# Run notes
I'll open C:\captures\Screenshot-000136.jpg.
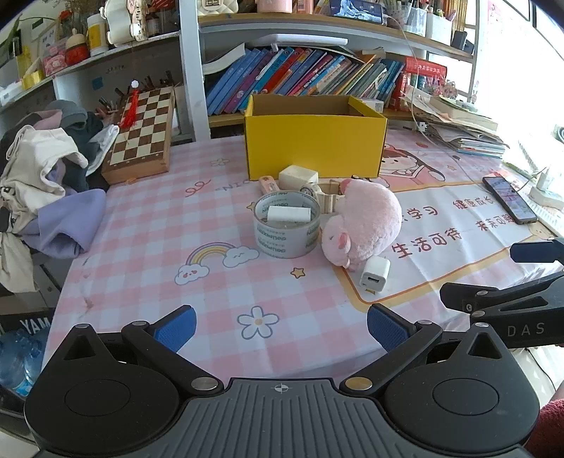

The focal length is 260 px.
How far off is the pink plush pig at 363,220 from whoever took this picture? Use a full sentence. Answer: Looking through the camera, the pink plush pig at 363,220 is about 0.263 m away.
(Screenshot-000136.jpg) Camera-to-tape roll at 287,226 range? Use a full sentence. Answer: The camera sees the tape roll at 287,226 at a depth of 0.303 m.
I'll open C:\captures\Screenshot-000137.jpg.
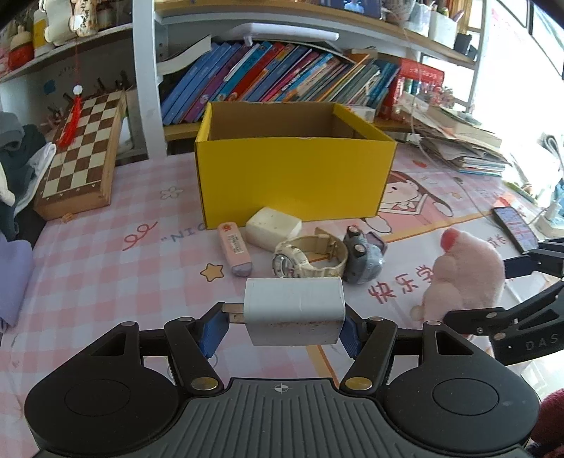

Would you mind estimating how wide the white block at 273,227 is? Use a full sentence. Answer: The estimated width of the white block at 273,227 is 0.054 m.
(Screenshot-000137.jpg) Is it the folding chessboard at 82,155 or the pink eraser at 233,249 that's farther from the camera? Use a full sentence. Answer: Of the folding chessboard at 82,155 and the pink eraser at 233,249, the camera is farther from the folding chessboard.
